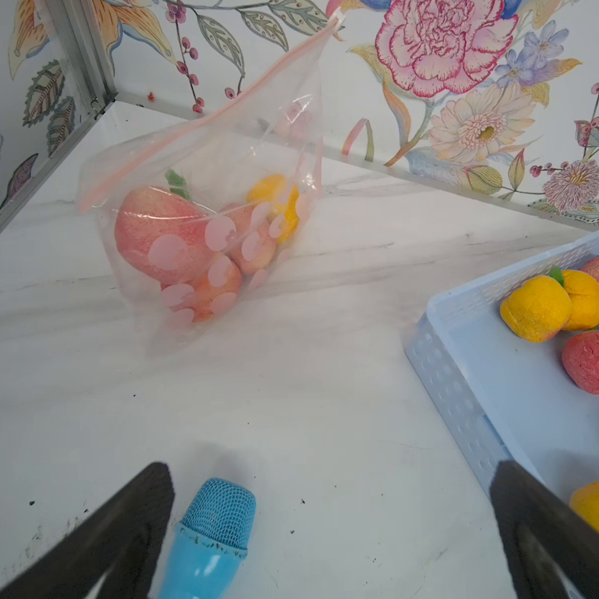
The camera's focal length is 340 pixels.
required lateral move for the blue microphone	left
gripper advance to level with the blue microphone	64 mm
